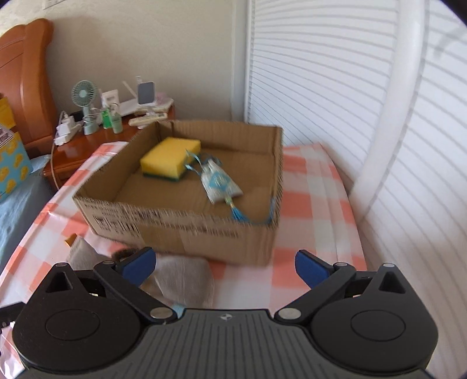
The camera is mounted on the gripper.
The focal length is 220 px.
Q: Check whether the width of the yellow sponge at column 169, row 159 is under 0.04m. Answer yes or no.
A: no
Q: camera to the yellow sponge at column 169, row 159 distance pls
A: It's roughly 32.9cm from the lens.
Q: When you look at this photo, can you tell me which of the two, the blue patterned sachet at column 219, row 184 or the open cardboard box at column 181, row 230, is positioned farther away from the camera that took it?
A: The more distant is the blue patterned sachet.
